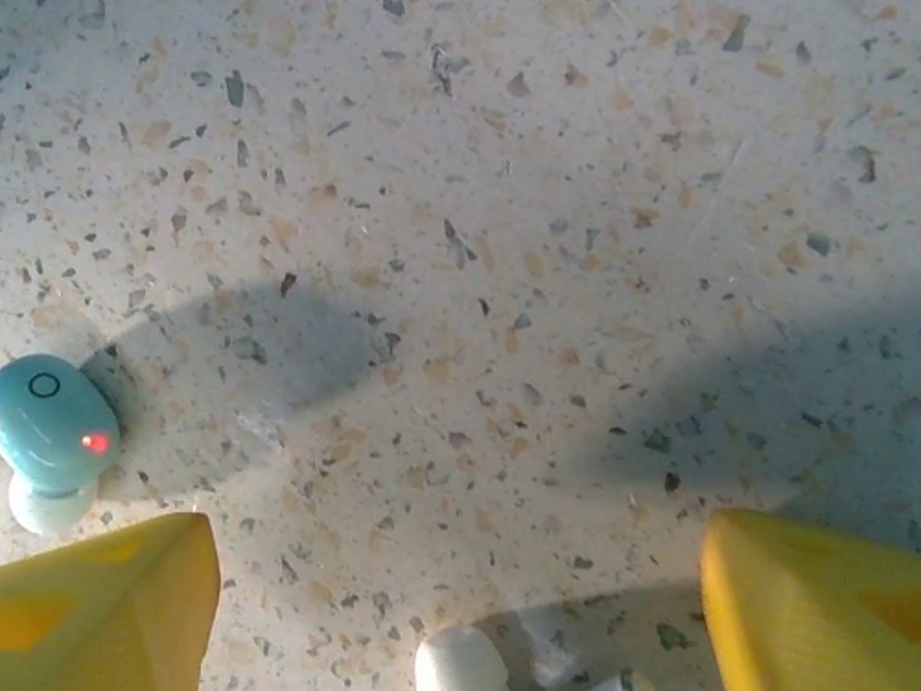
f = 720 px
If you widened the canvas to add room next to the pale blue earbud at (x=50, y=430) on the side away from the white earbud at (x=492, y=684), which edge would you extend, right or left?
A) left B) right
A
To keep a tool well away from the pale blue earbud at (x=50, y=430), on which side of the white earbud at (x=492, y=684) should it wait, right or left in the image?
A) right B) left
A
